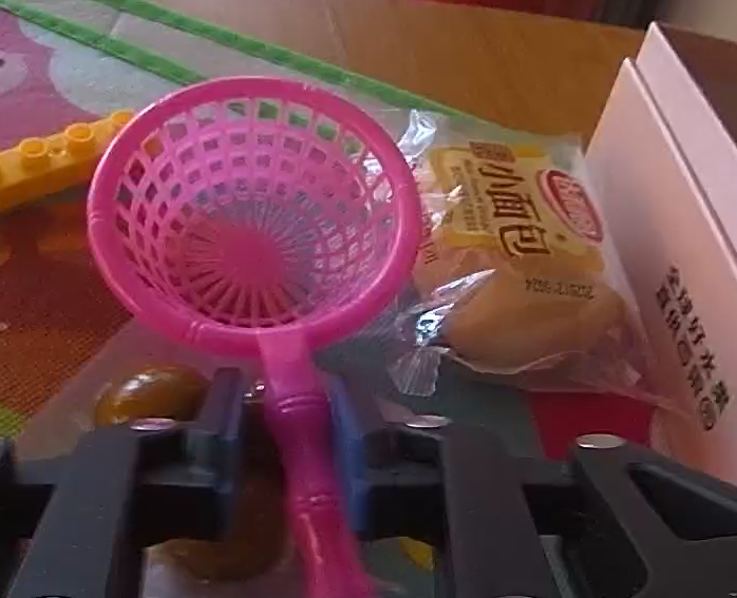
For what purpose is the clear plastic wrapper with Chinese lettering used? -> Packaging food
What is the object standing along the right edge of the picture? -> It is a pale pink box with dark Chinese characters printed on it.
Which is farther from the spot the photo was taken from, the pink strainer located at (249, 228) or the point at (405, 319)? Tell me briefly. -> The point at (405, 319) is more distant.
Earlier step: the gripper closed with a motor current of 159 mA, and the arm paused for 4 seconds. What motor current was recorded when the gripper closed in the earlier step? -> The recorded motor current was 159 mA.
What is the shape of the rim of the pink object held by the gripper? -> The rim is round.
